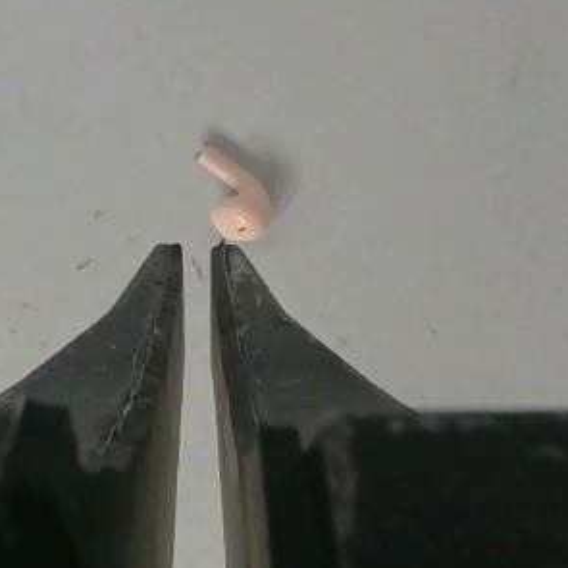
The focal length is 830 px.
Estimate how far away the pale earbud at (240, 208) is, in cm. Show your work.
Real size ≈ 2.5 cm
Edges: (228, 159), (248, 239)
Size in pixels = √((248 - 228)² + (239 - 159)²) = 82 px
Depth = focal length · real size / size in pixels = 830 · 2.5 / 82 = 25.3 cm
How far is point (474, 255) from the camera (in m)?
0.240
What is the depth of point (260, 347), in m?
0.096
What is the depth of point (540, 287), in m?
0.237
